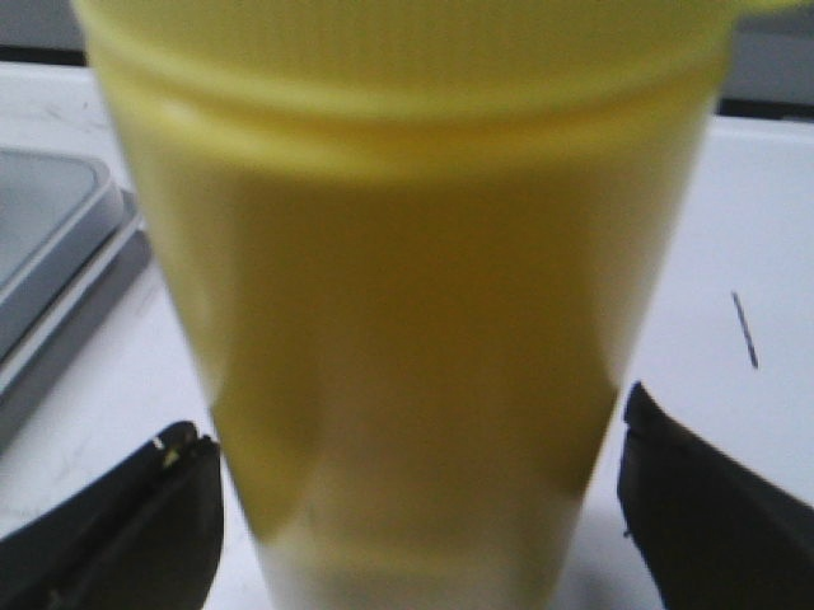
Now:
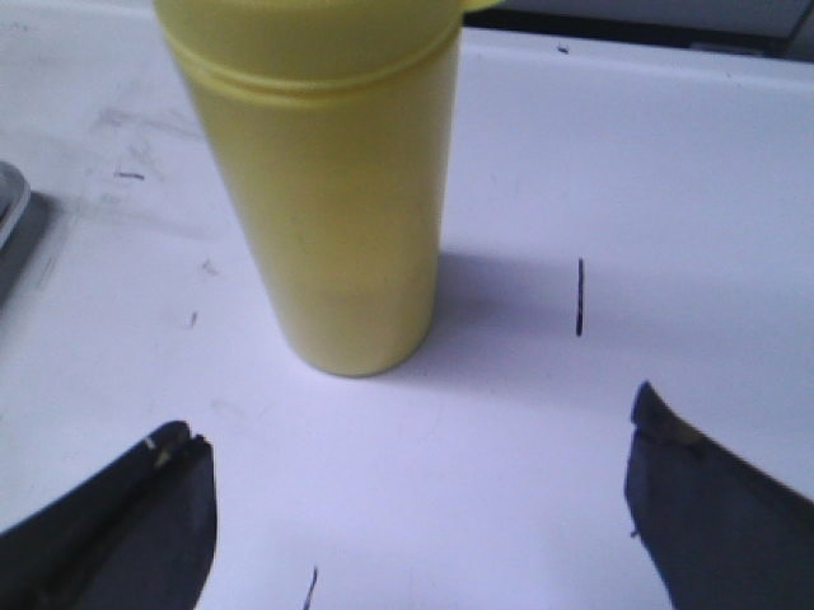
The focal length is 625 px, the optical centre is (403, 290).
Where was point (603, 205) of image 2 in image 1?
[741, 248]
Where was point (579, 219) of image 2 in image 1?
[718, 259]
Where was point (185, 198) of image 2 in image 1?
hidden
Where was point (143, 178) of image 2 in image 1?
hidden
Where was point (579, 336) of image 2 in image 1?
[756, 367]
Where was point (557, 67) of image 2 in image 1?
hidden
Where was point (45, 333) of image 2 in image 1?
[141, 356]
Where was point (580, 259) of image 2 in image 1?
[733, 293]
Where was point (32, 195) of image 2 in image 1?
[136, 236]
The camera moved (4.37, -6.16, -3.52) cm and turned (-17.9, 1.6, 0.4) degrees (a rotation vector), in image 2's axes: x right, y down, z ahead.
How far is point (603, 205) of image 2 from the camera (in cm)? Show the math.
Same point in image 1: (741, 248)
Lens distortion: small
Corrected for the turn = (741, 248) rotated by (17.9, -1.6, -0.4) degrees = (742, 40)
Disparity in y = 40 − 205 = -165 px
Pixels from centre = 40 − 290 = -250 px
Depth = (focal length × move down − pixels from centre × move ahead) ÷ disparity = (625 × (-6.16) − (-250) × (-3.52)) ÷ (-165) = (-3850 − 880) ÷ (-165) = -4730 ÷ (-165) = 28.7 cm
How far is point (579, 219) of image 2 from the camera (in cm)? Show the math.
Same point in image 1: (718, 259)
Lens distortion: small
Corrected for the turn = (718, 259) rotated by (17.9, -1.6, -0.4) degrees = (716, 53)
Disparity in y = 53 − 219 = -166 px
Pixels from centre = 53 − 290 = -237 px
Depth = (focal length × move down − pixels from centre × move ahead) ÷ disparity = (625 × (-6.16) − (-237) × (-3.52)) ÷ (-166) = (-3850 − 834.24) ÷ (-166) = -4684.24 ÷ (-166) = 28.2 cm
